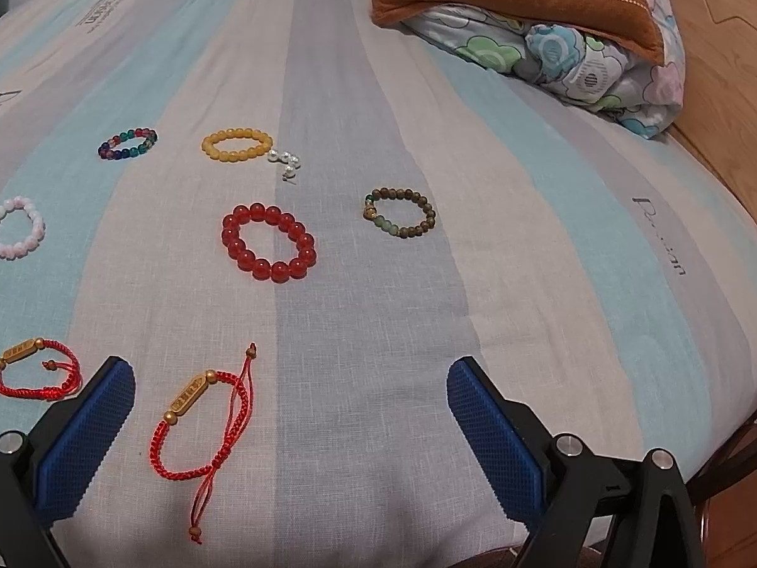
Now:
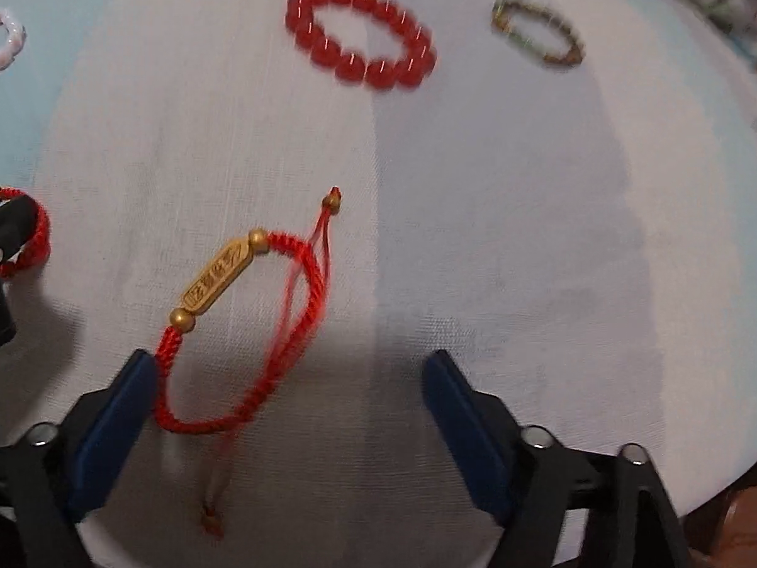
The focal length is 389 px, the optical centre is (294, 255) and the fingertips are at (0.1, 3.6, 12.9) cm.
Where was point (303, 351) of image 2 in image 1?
[240, 433]
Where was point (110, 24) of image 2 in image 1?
[107, 228]
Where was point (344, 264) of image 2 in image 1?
[259, 386]
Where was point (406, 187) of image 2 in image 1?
[294, 341]
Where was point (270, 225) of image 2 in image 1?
[216, 367]
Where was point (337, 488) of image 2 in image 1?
[264, 504]
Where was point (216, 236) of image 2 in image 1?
[188, 374]
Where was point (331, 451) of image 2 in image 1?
[259, 485]
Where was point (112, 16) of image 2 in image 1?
[108, 221]
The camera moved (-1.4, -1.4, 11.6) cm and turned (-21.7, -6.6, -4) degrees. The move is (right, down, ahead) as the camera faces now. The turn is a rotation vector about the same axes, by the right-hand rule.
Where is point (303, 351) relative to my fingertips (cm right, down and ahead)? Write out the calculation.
Same point in image 1: (240, 433)
Lens distortion: too large to triangulate
Depth ≈ 12.7 cm
Right of the camera = (x - centre x) · depth / focal length = (303 - 294) · 12.7 / 389 = 0.3 cm
Down from the camera = (y - centre y) · depth / focal length = (351 - 255) · 12.7 / 389 = 3.1 cm
Offset = (right, down, depth) - fingertips = (0.3, 3.1, 12.7) - (0.1, 3.6, 12.9) = (0.2, -0.5, -0.2) cm
If I closed now, would that point be between the fingertips? yes
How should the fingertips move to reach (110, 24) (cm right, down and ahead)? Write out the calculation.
Same point in image 1: (107, 228)
Lens distortion: too large to triangulate
Depth ≈ 18.0 cm
Right of the camera ≈ -10.8 cm
Down from the camera ≈ -13.5 cm
Offset = (right, down, depth) - fingertips = (-10.8, -13.5, 18.0) - (0.1, 3.6, 12.9) = (-10.9, -17.1, 5.1) cm
If I closed now, would that point be between the fingertips? no
